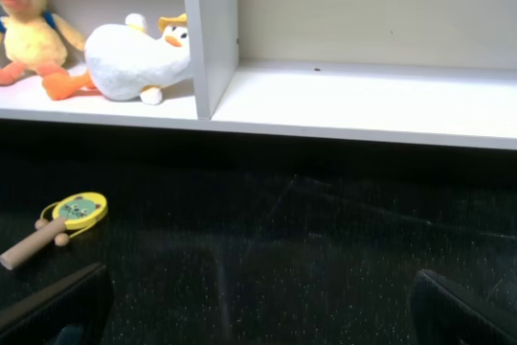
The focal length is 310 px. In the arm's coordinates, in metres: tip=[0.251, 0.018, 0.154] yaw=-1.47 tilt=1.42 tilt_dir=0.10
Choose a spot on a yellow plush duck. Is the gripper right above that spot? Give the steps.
Yellow plush duck: at (28, 29)
Where the gripper would land: below the picture
Error right in the picture ~ -0.288 m
Error up in the picture ~ 0.337 m
Picture right, in the arm's axes = (cos(yaw), sin(yaw)) = (cos(-1.47), sin(-1.47)) = (0.101, -0.995)
Picture up, in the arm's axes = (-sin(yaw), cos(yaw)) = (0.995, 0.101)
Move = error right * picture right + error up * picture up = -0.288 * (0.101, -0.995) + 0.337 * (0.995, 0.101) = (0.306, 0.321) m
Goal = tip + move = (0.251, 0.018) + (0.306, 0.321) = (0.557, 0.339) m
Length of the move = sqrt(0.306**2 + 0.321**2) = 0.443 m
Lined up (within 0.02 m)? 0.443 >= 0.02, so no
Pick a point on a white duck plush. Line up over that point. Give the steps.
White duck plush: at (139, 63)
Where the gripper would land: below the picture
Error right in the picture ~ -0.127 m
Error up in the picture ~ 0.248 m
Picture right, in the arm's axes = (cos(yaw), sin(yaw)) = (cos(-1.47), sin(-1.47)) = (0.101, -0.995)
Picture up, in the arm's axes = (-sin(yaw), cos(yaw)) = (0.995, 0.101)
Move = error right * picture right + error up * picture up = -0.127 * (0.101, -0.995) + 0.248 * (0.995, 0.101) = (0.234, 0.151) m
Goal = tip + move = (0.251, 0.018) + (0.234, 0.151) = (0.485, 0.169) m
Length of the move = sqrt(0.234**2 + 0.151**2) = 0.278 m
Lined up before moving (within 0.02 m)? 0.278 >= 0.02, so no
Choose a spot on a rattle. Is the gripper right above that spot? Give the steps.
Rattle: at (81, 210)
Where the gripper would land: below the picture
Error right in the picture ~ -0.188 m
Error up in the picture ~ 0.169 m
Picture right, in the arm's axes = (cos(yaw), sin(yaw)) = (cos(-1.47), sin(-1.47)) = (0.101, -0.995)
Picture up, in the arm's axes = (-sin(yaw), cos(yaw)) = (0.995, 0.101)
Move = error right * picture right + error up * picture up = -0.188 * (0.101, -0.995) + 0.169 * (0.995, 0.101) = (0.149, 0.204) m
Goal = tip + move = (0.251, 0.018) + (0.149, 0.204) = (0.400, 0.222) m
Length of the move = sqrt(0.149**2 + 0.204**2) = 0.253 m
Lined up (within 0.02 m)? 0.253 >= 0.02, so no
